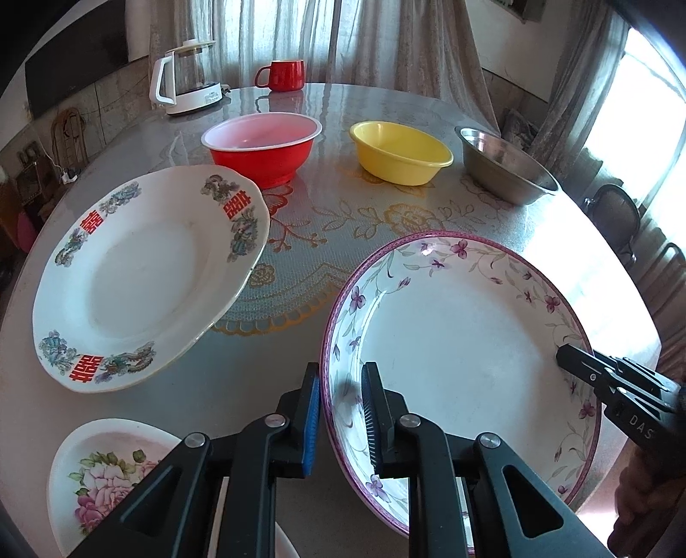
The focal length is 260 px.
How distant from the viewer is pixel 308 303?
160 millimetres

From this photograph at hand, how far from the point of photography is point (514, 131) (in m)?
1.656

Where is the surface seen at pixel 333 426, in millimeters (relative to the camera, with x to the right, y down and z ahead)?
(-2, 50, 95)

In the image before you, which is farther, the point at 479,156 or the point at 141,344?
the point at 479,156

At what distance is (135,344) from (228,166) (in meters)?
0.156

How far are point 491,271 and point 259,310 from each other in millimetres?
169

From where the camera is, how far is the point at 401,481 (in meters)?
0.100

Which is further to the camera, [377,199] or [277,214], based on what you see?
[377,199]

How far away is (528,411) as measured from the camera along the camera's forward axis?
0.412 ft

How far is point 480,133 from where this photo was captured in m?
0.286

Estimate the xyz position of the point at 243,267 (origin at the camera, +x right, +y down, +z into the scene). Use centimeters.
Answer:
(-4.8, -1.6, 12.6)

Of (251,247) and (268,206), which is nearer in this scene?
(251,247)

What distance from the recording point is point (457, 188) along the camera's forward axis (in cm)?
26.9

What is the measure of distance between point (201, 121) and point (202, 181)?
314 millimetres

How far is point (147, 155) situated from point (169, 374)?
1.147 feet

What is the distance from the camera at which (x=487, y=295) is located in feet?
0.567

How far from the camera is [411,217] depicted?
0.221m

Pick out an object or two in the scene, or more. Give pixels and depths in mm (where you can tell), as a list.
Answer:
- red mug (283, 75): 441 mm
- rose-patterned plate (112, 477)
- yellow bowl (401, 153)
- big purple-flowered plate (463, 326): 156 mm
- white kettle (187, 77)
- red bowl (264, 146)
